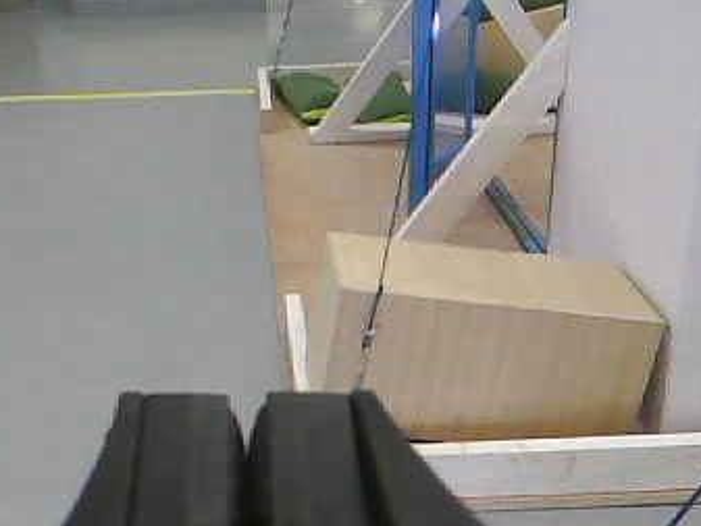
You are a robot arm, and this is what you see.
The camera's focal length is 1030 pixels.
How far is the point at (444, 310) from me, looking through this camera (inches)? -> 60.0 in
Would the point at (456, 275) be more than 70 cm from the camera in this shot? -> yes
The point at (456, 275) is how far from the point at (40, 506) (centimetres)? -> 72.3 cm
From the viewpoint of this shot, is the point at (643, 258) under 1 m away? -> no
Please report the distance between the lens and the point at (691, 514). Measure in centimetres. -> 157.1 cm
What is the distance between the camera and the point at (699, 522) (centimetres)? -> 156.7 cm
